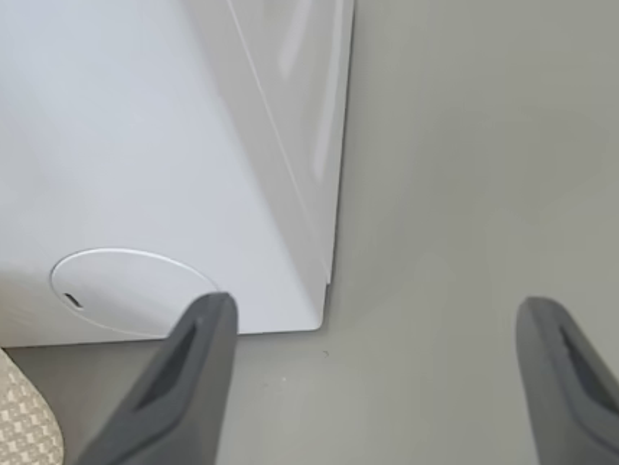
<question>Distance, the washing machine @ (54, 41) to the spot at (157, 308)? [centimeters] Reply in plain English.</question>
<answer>A string stretched from the washing machine @ (54, 41) to the spot at (157, 308) would measure 20.9 centimeters.</answer>
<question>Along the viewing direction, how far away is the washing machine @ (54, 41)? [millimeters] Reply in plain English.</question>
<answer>The washing machine @ (54, 41) has a depth from the camera of 289 millimeters.</answer>
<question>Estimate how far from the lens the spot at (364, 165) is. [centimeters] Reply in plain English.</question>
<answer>Seen from the camera, the spot at (364, 165) lies at a depth of 56.4 centimeters.</answer>
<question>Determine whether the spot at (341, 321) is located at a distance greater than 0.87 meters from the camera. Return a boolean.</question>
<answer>false</answer>
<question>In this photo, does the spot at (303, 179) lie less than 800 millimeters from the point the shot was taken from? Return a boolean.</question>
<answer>true</answer>
